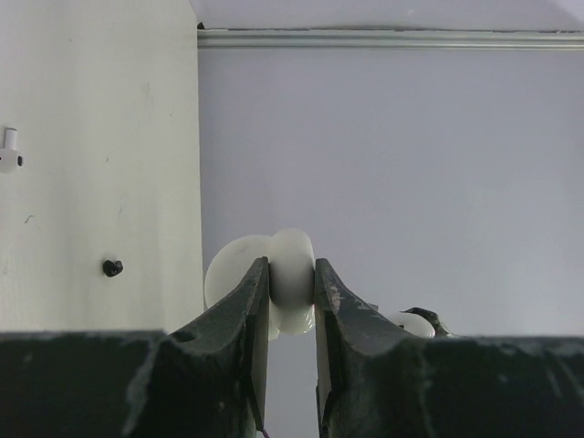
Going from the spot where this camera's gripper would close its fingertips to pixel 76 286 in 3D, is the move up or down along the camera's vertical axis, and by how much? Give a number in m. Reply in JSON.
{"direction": "down", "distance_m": 0.038}

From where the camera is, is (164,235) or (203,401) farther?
(164,235)

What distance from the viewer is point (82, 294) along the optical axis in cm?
30.5

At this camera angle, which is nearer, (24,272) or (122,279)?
(24,272)

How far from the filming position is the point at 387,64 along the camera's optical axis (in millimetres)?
808

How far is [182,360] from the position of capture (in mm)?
33

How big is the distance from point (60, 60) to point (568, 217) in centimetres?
101.3

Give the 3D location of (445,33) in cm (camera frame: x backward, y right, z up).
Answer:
(-79.2, 33.3, 41.6)

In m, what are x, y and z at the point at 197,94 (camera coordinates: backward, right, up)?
(-0.726, -0.205, 0.253)

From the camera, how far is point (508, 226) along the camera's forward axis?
83.8 centimetres

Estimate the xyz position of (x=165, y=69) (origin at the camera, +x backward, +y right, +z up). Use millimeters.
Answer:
(-533, -199, 224)

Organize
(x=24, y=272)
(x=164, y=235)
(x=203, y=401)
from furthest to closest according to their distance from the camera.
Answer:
(x=164, y=235), (x=24, y=272), (x=203, y=401)

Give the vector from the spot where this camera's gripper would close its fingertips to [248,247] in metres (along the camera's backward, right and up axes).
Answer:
(-0.021, -0.021, 0.005)

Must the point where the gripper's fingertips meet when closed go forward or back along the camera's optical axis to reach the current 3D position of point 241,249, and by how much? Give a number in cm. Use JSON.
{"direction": "forward", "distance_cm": 2.0}

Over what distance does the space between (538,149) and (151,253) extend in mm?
868

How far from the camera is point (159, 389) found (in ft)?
0.104

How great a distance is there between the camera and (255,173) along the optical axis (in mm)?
812

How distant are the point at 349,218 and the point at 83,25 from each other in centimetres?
62.3

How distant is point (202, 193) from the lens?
811mm

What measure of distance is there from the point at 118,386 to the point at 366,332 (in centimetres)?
5.5

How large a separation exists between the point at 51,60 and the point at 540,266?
0.992 meters

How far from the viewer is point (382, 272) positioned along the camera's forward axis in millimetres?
834

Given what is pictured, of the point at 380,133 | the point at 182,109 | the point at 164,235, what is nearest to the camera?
the point at 164,235

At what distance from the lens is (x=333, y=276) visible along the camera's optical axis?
0.121 m

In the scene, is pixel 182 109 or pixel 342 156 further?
pixel 342 156

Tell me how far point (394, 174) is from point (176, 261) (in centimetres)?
51.7

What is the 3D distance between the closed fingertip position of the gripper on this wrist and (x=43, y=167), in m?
0.221
